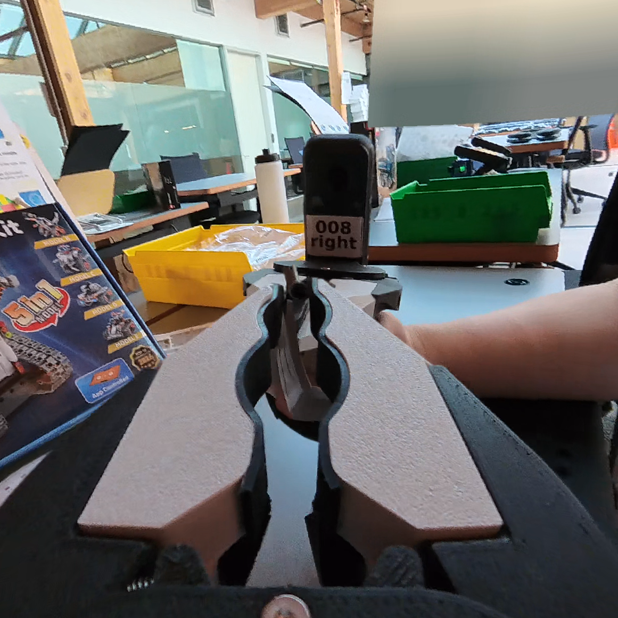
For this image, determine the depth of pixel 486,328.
~0.357 metres.

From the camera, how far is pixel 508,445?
~0.077 metres.

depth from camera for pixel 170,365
~0.095 metres.

